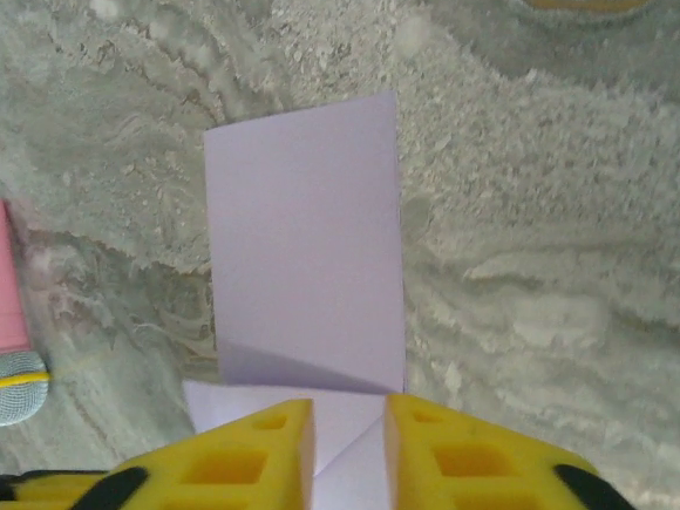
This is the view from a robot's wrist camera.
the spot at (587, 63) camera range (inches): 4.3
the spot at (330, 318) camera depth (inches): 6.7
the spot at (330, 318) to the spot at (230, 398) dist (inches): 3.1
3D dist the spot at (76, 471) to the spot at (381, 463) (inches): 5.3
the spot at (72, 495) distance to camera (inches): 6.9
nearer the camera, the spot at (230, 398) or the spot at (381, 463): spot at (381, 463)
measured distance the spot at (72, 495) to the spot at (587, 63) (inches): 8.7
